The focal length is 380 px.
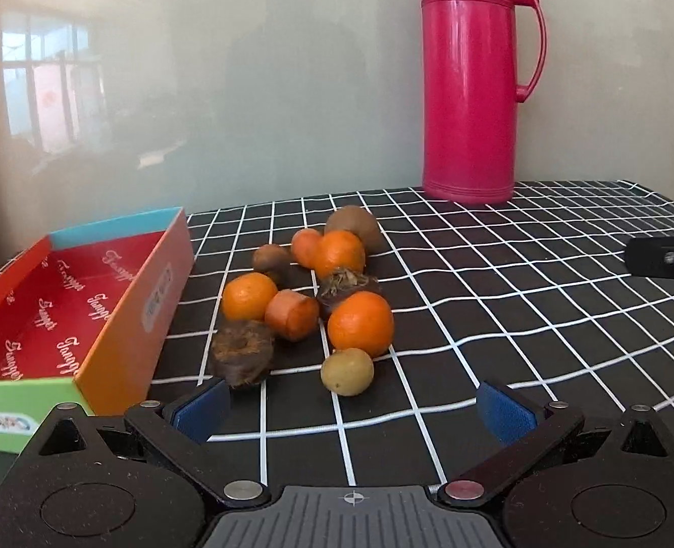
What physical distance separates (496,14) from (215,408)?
49.8cm

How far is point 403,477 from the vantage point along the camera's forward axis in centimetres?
14.6

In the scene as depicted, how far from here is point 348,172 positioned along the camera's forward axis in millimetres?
548

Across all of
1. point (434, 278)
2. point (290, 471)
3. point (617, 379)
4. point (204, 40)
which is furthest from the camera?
point (204, 40)

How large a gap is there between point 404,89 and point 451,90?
10.3 cm

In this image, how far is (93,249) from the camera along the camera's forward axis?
1.079 ft

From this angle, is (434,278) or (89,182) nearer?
(434,278)

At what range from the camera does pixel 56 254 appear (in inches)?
12.59

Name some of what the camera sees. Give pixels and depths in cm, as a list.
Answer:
- checked tablecloth [531,346]: 21.4 cm

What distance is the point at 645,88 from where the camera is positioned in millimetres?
520

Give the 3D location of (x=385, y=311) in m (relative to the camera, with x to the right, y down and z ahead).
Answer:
(0.027, 0.021, 0.206)

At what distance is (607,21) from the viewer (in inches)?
17.99

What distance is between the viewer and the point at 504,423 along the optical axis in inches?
4.20

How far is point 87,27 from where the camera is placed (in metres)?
0.383

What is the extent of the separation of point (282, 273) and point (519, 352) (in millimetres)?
187

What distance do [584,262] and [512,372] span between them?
190mm

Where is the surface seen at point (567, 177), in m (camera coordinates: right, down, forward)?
(0.425, -0.184, 0.592)

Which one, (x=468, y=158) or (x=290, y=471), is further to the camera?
(x=468, y=158)
